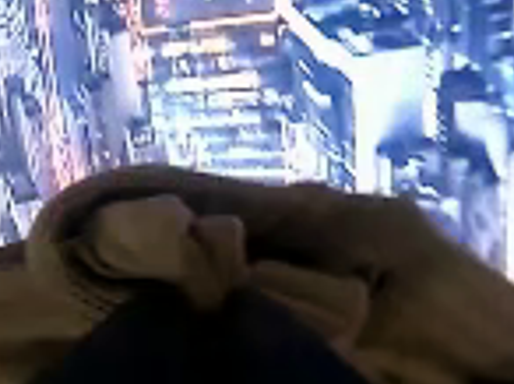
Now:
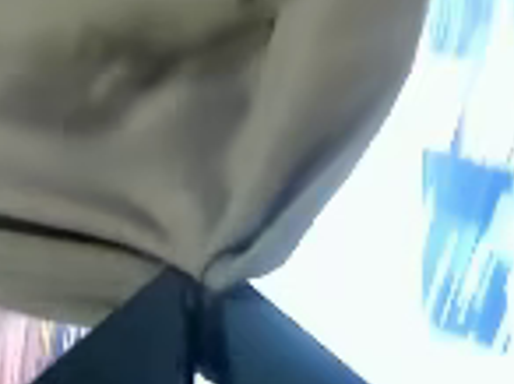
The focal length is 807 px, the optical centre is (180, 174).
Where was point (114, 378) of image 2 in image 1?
on the gripper
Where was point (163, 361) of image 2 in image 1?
on the gripper
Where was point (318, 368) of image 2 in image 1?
on the gripper
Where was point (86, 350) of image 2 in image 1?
on the gripper
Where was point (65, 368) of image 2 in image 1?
on the gripper
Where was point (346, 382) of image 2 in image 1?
on the gripper
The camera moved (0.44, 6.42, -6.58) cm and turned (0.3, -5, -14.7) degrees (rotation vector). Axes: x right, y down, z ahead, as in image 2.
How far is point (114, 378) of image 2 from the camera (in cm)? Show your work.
Same point in image 1: it moves with the camera, so can't triangulate
Depth ~ 10.9 cm
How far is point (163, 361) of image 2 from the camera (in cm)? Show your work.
Same point in image 1: it moves with the camera, so can't triangulate
Depth ~ 11.7 cm
